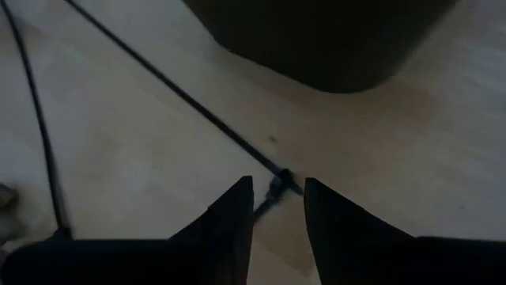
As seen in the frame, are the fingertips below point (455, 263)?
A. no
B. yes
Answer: A
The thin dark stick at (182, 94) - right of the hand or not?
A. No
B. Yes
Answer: A
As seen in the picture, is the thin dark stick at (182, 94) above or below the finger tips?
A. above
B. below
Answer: A
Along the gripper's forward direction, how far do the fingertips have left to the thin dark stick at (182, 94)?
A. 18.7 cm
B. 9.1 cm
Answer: B
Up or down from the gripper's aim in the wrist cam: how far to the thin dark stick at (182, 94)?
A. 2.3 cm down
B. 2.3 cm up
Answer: B
